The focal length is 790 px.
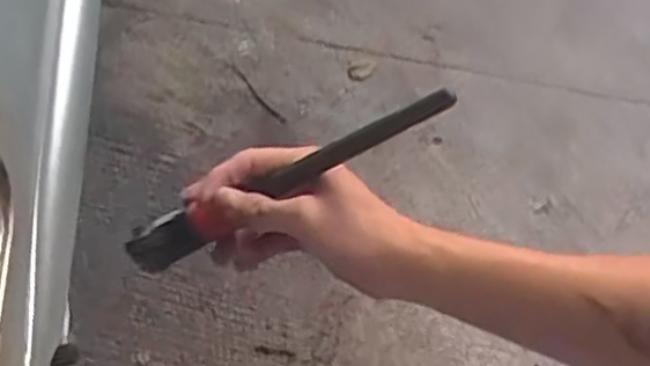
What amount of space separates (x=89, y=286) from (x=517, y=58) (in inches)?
36.12

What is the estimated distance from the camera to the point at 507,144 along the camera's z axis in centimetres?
151.8

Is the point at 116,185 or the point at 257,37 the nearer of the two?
the point at 116,185

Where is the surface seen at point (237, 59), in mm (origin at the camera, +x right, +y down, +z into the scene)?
(-173, -245, 1561)

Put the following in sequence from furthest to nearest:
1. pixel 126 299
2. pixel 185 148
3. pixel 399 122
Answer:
1. pixel 185 148
2. pixel 126 299
3. pixel 399 122

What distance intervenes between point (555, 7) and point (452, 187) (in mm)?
450

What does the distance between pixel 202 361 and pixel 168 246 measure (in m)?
0.755

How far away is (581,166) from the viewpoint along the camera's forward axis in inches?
60.59

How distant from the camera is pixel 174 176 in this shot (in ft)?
4.484

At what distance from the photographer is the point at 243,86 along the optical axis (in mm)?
1525

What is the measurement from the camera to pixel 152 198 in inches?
53.31

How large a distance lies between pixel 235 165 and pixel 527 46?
3.969 feet

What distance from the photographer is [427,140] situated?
146.9cm

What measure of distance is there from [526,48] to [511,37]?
0.038m

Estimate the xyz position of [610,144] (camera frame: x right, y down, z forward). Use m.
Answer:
(0.550, -0.075, 1.565)

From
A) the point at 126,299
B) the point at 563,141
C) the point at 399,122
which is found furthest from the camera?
the point at 563,141

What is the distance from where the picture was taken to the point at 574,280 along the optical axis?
46.1 centimetres

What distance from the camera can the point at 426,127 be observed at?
1475 millimetres

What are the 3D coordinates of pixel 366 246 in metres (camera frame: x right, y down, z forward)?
(0.025, 0.038, 0.478)

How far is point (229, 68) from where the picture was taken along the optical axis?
1.528 meters

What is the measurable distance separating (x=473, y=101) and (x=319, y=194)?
1.072 metres

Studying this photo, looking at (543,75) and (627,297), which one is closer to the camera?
(627,297)

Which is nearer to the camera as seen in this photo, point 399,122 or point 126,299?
point 399,122
